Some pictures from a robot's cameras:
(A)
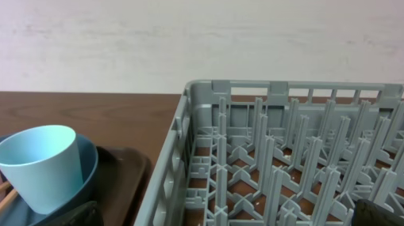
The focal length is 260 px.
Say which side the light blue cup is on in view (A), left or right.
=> left
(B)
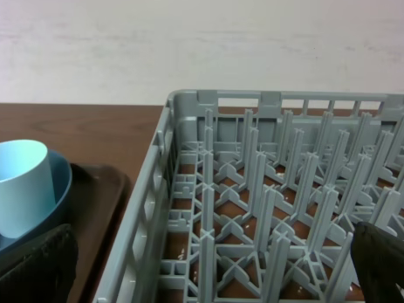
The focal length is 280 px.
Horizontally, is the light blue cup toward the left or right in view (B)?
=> left
